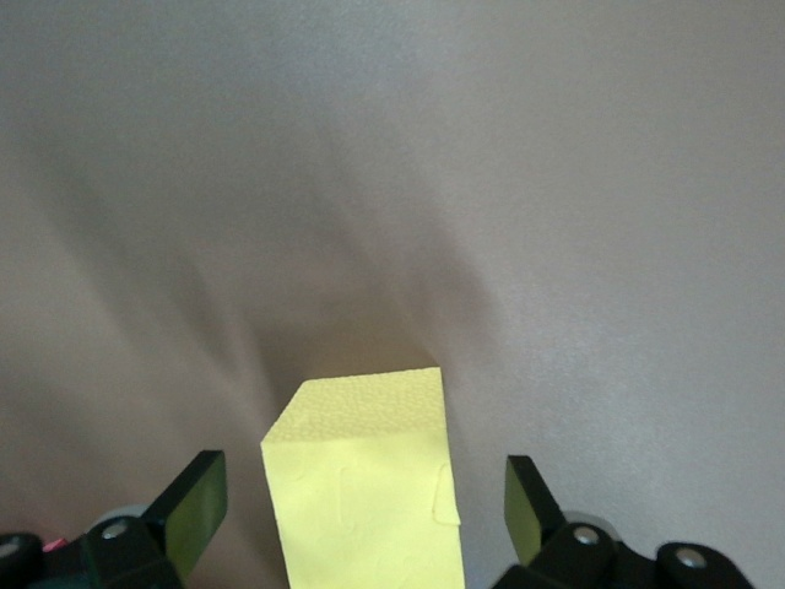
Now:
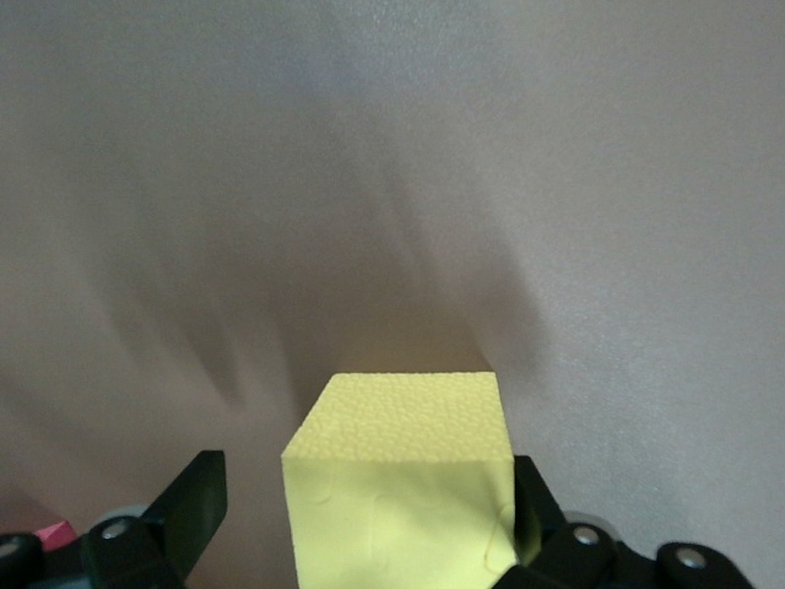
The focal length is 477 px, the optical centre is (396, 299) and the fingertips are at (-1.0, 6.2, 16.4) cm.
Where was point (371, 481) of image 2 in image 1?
[335, 457]
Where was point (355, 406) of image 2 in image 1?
[321, 403]
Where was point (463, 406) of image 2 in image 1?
[410, 395]
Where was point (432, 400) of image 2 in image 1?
[386, 393]
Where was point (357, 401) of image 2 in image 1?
[323, 399]
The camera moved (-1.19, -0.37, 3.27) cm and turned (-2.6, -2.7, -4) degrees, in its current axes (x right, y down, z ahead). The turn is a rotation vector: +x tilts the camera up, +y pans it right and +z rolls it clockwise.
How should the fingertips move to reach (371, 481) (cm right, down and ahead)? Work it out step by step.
In image 1: (335, 457)
Lens distortion: small
Without the rotation = (335, 457) rotated by (2.6, 2.7, 4) degrees = (348, 429)
Parallax in y = 429 − 481 = -52 px
Pixels from centre = 429 − 299 = 130 px
Depth = (focal length × move down − pixels from centre × move ahead) ÷ parallax = (477 × (-0.37) − 130 × 3.27) ÷ (-52) = (-176.49 − 425.1) ÷ (-52) = -601.59 ÷ (-52) = 11.6 cm
Right of the camera = (x − centre x) × depth ÷ focal length = (371 − 396) × 11.6 ÷ 477 = -0.6 cm
Down from the camera = (y − centre y) × depth ÷ focal length = (481 − 299) × 11.6 ÷ 477 = 4.4 cm
From the fingertips = (right, down, depth) − fingertips = (-0.6, 4.4, 11.6) − (-1.0, 6.2, 16.4) = (0.4, -1.8, -4.8) cm
If I closed now, would that point be between the fingertips? no
